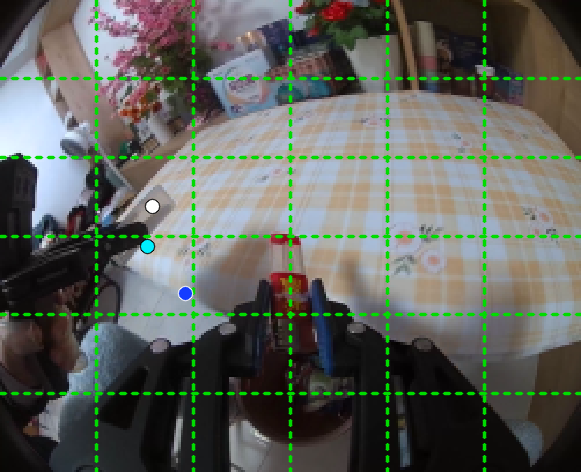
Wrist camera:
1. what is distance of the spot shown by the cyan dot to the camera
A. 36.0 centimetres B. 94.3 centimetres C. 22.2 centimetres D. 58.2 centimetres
A.
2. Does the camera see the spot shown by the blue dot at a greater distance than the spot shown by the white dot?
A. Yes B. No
A.
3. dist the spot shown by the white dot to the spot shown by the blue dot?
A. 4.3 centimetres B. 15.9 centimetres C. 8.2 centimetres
B.
